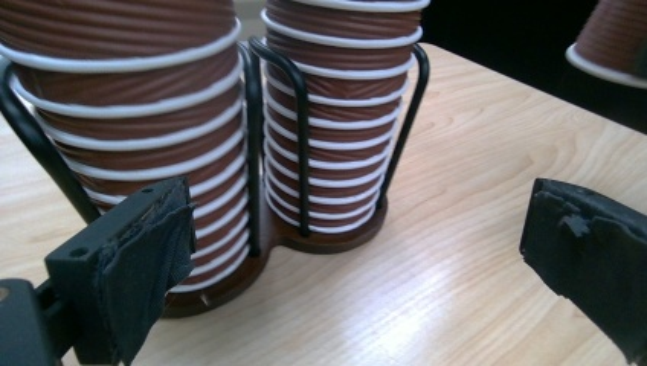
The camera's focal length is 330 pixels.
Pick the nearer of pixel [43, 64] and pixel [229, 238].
pixel [43, 64]
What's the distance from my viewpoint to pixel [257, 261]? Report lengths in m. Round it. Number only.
0.21
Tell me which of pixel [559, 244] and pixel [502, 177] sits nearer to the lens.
pixel [559, 244]
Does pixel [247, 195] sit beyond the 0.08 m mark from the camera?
yes
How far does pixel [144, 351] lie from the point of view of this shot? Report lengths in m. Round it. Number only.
0.17
